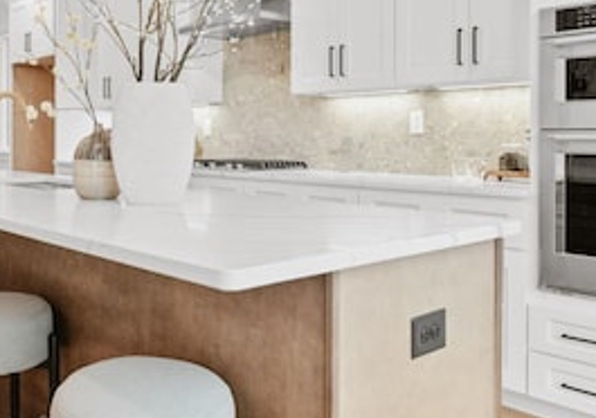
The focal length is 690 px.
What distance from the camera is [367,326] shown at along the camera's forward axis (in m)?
1.40

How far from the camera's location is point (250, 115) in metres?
4.78

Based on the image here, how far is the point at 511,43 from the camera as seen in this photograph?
326cm

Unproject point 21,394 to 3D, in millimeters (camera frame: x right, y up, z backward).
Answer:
(-941, -632, -2287)

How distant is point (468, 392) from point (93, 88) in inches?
181

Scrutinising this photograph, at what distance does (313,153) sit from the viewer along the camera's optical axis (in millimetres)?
4458

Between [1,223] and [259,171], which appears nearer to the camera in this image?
[1,223]

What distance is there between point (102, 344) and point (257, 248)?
0.86m

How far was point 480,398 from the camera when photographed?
1757 mm

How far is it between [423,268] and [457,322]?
0.63ft

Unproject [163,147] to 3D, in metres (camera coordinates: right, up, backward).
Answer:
(-0.37, 0.17, -1.84)

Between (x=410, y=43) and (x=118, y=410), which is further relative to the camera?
(x=410, y=43)

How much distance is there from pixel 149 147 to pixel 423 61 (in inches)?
81.5

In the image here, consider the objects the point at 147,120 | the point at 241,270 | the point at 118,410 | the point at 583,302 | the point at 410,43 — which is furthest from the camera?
the point at 410,43

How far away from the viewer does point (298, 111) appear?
4.51m

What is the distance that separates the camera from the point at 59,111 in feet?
19.2

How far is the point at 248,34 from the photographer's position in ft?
15.4

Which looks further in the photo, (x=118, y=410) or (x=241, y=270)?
(x=118, y=410)

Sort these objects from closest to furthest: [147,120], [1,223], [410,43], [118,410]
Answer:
1. [118,410]
2. [1,223]
3. [147,120]
4. [410,43]

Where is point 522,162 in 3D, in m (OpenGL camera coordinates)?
(1.02, 0.24, -3.56)

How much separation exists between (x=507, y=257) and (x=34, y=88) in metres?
5.30

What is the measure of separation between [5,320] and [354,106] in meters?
2.85

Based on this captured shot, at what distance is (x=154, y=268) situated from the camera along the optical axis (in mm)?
1145
